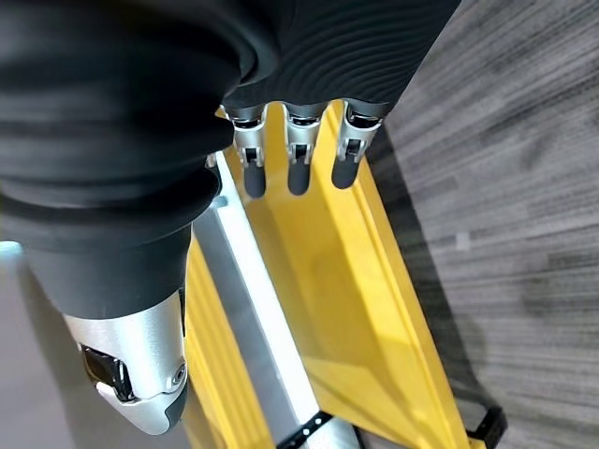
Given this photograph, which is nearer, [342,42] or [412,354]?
[342,42]

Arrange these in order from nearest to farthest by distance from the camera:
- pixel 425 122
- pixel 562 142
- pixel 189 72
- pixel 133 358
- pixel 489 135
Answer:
pixel 189 72 → pixel 133 358 → pixel 562 142 → pixel 489 135 → pixel 425 122

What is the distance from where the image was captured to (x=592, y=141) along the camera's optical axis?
39.3 cm

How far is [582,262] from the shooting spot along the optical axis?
438 mm

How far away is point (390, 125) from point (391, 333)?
1.350 ft

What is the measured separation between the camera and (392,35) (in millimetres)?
70

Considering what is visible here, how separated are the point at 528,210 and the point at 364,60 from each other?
54.2 centimetres

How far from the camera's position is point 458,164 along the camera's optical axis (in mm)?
531

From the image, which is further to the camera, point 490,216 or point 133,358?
point 490,216

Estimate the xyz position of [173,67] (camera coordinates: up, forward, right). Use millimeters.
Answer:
(27, 47, -18)

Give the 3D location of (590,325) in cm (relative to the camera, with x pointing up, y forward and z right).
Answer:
(-13.7, 45.1, 47.6)

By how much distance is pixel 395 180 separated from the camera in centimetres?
63.2

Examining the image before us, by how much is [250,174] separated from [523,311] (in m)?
0.585

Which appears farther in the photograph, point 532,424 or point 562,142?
point 532,424

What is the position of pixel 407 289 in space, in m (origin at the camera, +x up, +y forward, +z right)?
(-0.088, 0.506, 0.211)

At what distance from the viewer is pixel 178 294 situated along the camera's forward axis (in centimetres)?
8.1

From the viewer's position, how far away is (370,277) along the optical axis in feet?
1.779

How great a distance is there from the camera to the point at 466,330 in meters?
0.608

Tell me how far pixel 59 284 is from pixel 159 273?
0.020 meters

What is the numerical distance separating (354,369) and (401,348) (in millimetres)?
170

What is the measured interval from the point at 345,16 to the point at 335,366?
750mm

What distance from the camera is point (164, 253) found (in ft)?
0.227

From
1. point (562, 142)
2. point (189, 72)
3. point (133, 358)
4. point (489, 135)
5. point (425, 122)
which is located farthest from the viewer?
point (425, 122)
